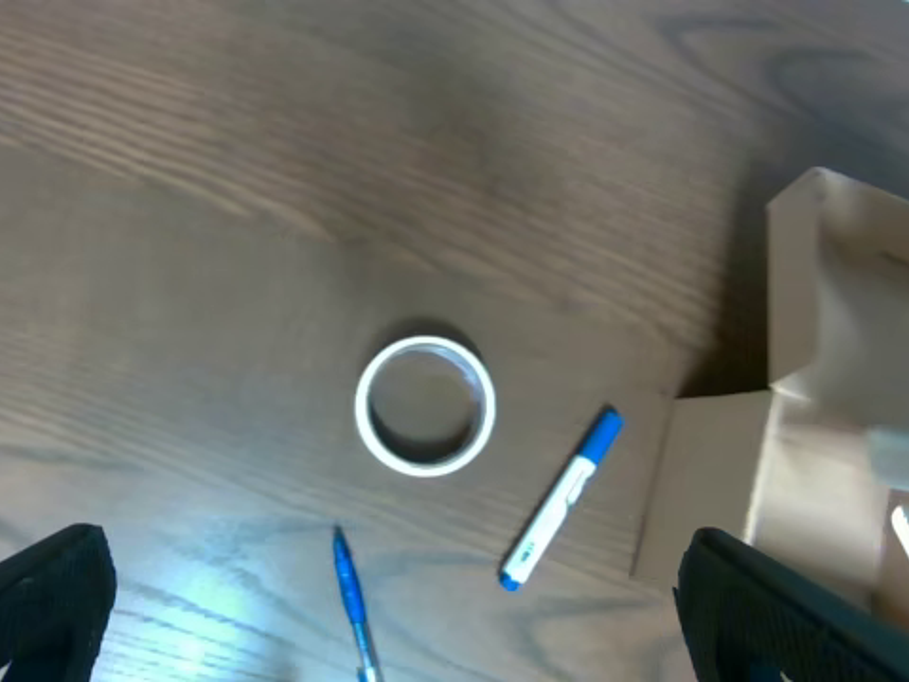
Query: Side offset from my fingertips to the blue pen at (534, 538)?
a: 0.096 metres to the left
b: 0.096 metres to the right
Result: b: 0.096 metres to the right
Query: The tape roll at (438, 347), relative to the gripper: left side or right side?
a: left
b: right
Result: b: right
Query: Looking down the gripper's axis, how far ahead of the tips is the blue pen at (534, 538)?
a: 0.241 metres
b: 0.140 metres
c: 0.414 metres
d: 0.081 metres
Result: a: 0.241 metres
Query: How far to go forward till I'm level with the tape roll at (438, 347)?
a: 0.615 metres
b: 0.303 metres
c: 0.149 metres
Result: b: 0.303 metres
